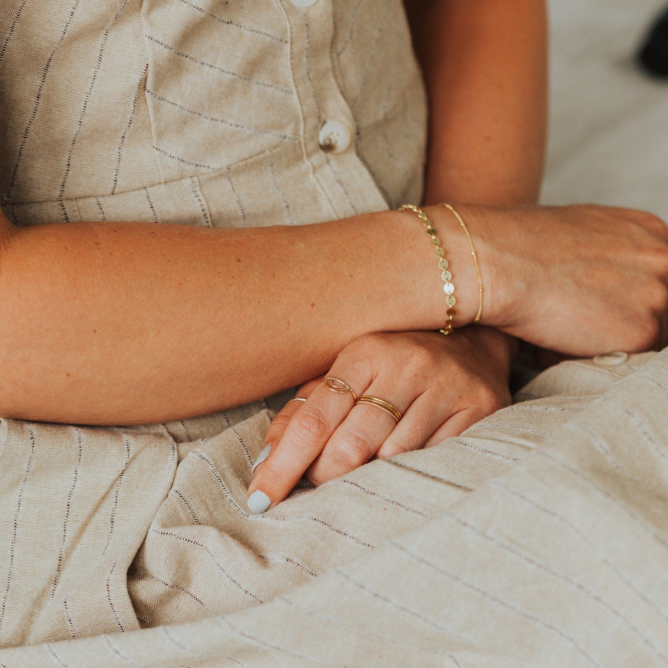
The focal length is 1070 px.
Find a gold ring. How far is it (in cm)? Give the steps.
Location: (381, 406)
Opposite edges: (360, 396), (401, 416)
Apparent span = sqrt((401 - 360)**2 + (416 - 396)**2) = 46 px
Physical span ~ 1.9 cm
Distance = focal length * physical span / apparent span = 1070 * 1.9 / 46 = 44.2 cm
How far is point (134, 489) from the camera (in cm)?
43.5
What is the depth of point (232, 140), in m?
0.48
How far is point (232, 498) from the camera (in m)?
0.44
